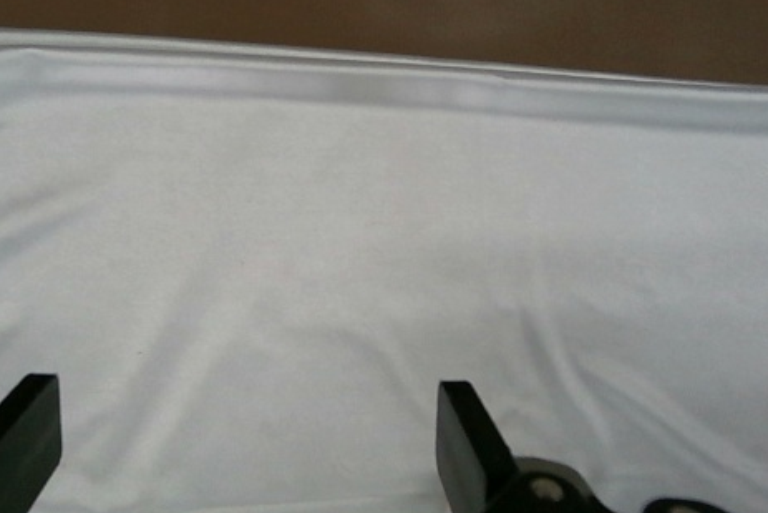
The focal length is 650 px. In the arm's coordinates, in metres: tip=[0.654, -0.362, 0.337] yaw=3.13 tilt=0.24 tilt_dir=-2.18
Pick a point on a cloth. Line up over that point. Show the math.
Cloth: pixel (249, 246)
Spot straight below the gripper: (221, 295)
Offset right in the image ~ 0.023 m
Offset up in the image ~ 0.036 m
Image right, in the arm's axes = (cos(yaw), sin(yaw)) = (cos(3.13), sin(3.13)) = (-1.000, 0.012)
Image up, in the arm's axes = (-sin(yaw), cos(yaw)) = (-0.012, -1.000)
Move = offset right * image right + offset up * image up = 0.023 * (-1.000, 0.012) + 0.036 * (-0.012, -1.000) = (-0.023, -0.036) m
New position = tip + move = (0.654, -0.362) + (-0.023, -0.036) = (0.631, -0.398) m
Distance to move = sqrt((-0.023)**2 + (-0.036)**2) = 0.043 m
Lined up before moving (within 0.02 m)? 0.043 >= 0.02, so no
